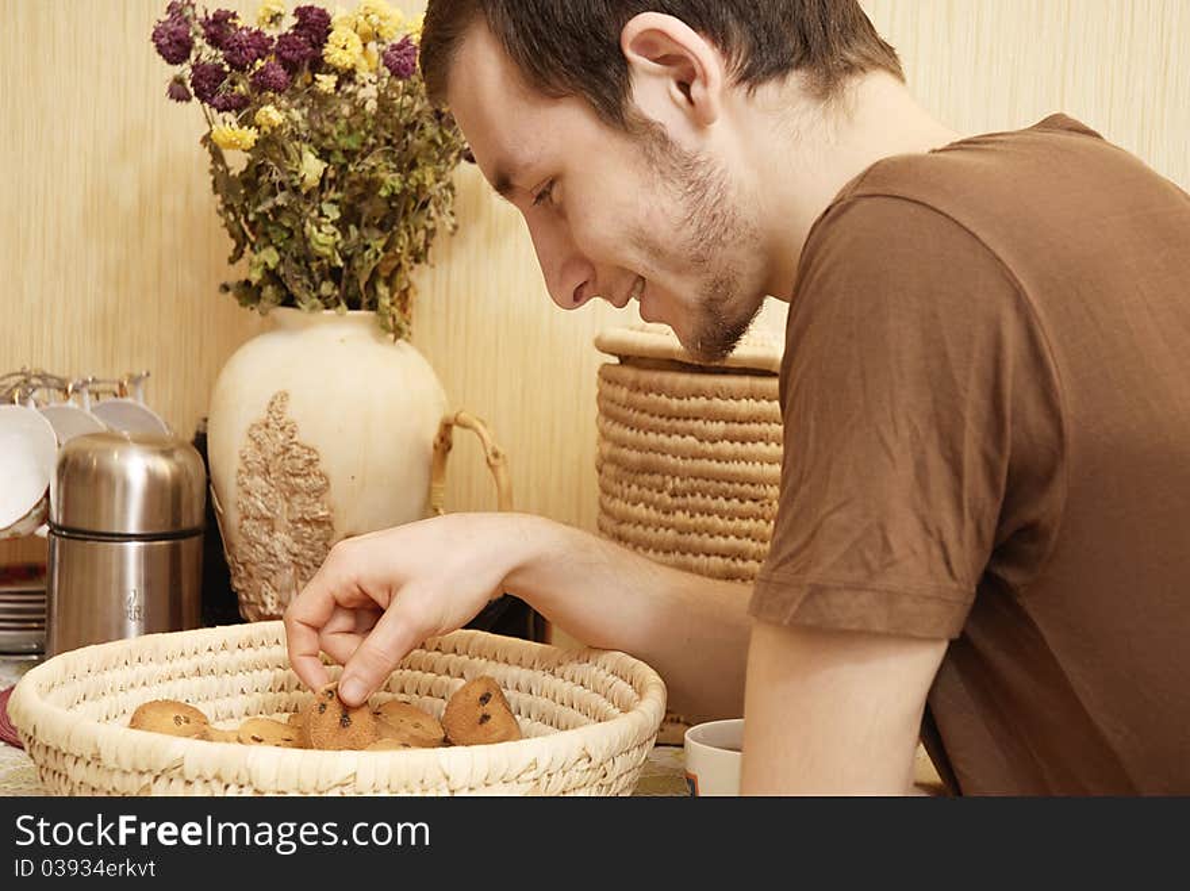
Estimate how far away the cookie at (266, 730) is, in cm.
90.9
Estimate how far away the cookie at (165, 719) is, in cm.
87.0
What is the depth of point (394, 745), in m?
0.83
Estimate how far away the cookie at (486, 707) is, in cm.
93.0
